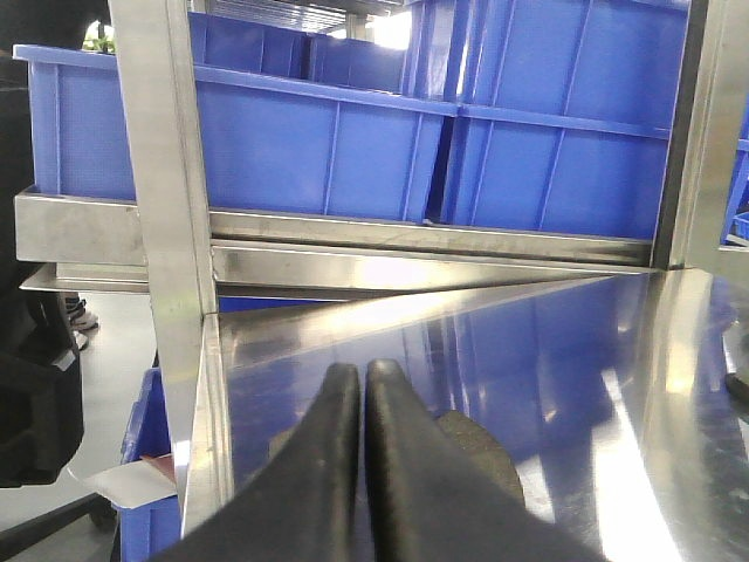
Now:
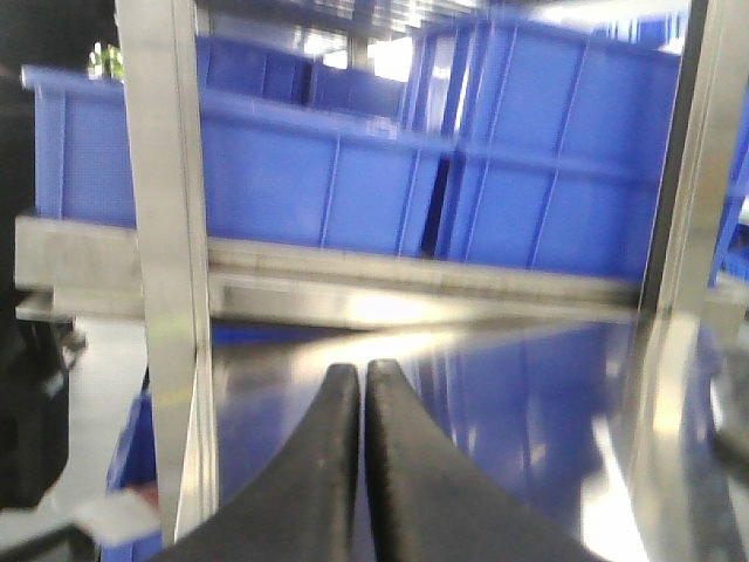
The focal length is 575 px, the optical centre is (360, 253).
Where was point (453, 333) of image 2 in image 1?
[462, 295]
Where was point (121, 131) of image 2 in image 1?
[117, 102]
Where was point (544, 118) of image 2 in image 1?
[549, 76]
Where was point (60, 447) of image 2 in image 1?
[74, 421]
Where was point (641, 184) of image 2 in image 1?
[650, 141]
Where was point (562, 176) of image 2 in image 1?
[569, 134]
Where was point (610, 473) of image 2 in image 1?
[621, 423]
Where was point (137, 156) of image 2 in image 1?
[134, 126]
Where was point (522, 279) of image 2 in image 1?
[529, 242]
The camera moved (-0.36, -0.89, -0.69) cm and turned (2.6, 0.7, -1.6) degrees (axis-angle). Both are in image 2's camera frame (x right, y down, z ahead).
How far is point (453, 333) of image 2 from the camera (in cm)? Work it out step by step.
Match in image 1: (462, 295)
Lens distortion: small
Corrected for the turn = (462, 295) rotated by (-2.6, -0.7, 1.6) degrees = (454, 324)
Parallax in y = 324 - 333 = -9 px, too small to triangulate
Estimated depth ≈ 66.8 cm
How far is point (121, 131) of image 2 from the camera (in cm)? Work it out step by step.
Match in image 1: (117, 102)
Lens distortion: small
Corrected for the turn = (117, 102) rotated by (-2.6, -0.7, 1.6) degrees = (115, 122)
Parallax in y = 122 - 131 = -9 px, too small to triangulate
Estimated depth ≈ 63.8 cm
